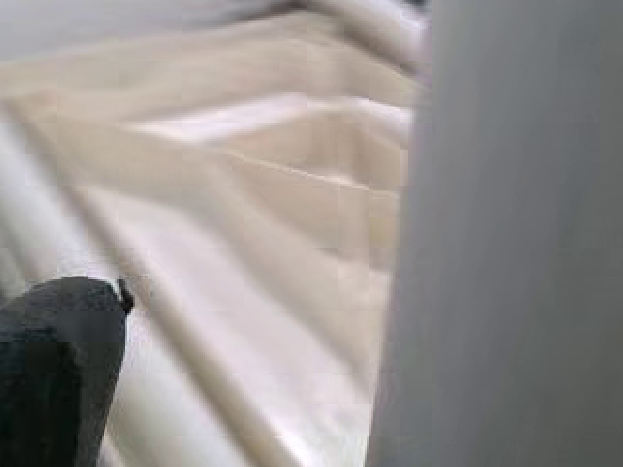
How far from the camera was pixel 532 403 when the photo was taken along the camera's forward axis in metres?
0.065

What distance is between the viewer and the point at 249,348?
0.302m

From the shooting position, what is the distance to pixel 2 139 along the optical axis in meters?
0.377

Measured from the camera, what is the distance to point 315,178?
0.384m

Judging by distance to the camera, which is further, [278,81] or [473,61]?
[278,81]

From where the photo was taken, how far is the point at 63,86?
1.468 ft

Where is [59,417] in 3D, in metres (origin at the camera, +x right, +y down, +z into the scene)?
(-0.025, 0.018, 0.078)

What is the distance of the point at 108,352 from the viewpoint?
9.0 cm

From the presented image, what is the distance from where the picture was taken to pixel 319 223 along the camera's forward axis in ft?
1.198

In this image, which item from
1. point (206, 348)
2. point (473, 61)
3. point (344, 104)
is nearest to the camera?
point (473, 61)

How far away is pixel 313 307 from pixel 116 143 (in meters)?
0.180

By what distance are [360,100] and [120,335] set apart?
0.380 m

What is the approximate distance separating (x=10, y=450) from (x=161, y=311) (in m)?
0.258

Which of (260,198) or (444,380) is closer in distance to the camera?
(444,380)

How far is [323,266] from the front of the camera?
0.324 m

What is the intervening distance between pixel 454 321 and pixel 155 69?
44.1 cm

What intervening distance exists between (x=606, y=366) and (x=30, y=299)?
0.057 m

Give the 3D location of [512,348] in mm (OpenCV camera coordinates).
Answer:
(16, 9, 63)

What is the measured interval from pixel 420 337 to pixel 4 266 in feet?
0.996

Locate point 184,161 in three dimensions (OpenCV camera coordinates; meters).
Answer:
(-0.066, -0.038, 0.412)

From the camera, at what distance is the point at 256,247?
330mm

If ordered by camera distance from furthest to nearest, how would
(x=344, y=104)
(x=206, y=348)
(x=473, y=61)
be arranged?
(x=344, y=104) → (x=206, y=348) → (x=473, y=61)
